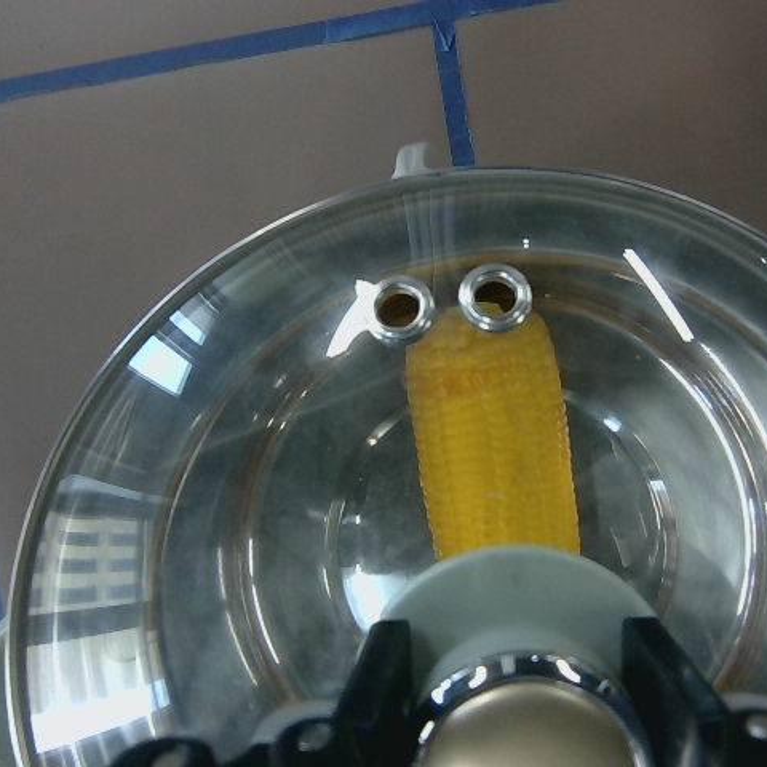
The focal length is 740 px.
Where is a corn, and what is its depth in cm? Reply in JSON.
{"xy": [484, 390], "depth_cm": 22.6}
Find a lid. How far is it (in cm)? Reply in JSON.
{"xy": [226, 526], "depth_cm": 23.8}
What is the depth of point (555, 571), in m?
0.16
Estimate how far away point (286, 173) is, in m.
0.32
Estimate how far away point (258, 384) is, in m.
0.23
